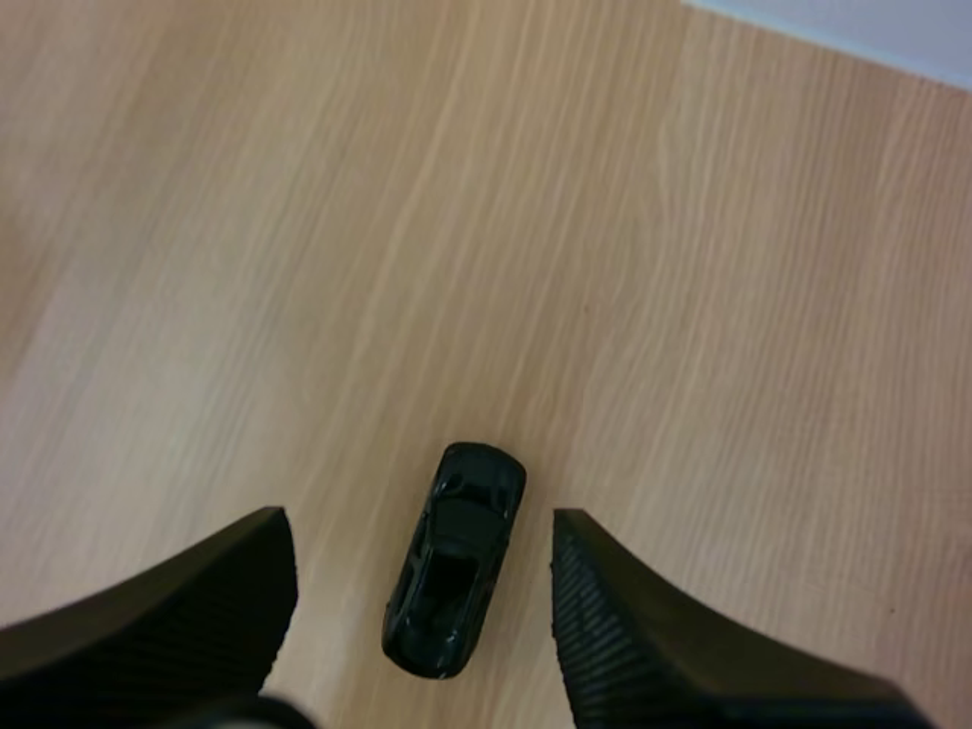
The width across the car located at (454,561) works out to 2.6 cm.
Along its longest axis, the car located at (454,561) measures 6.8 cm.
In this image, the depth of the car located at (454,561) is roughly 16.6 cm.
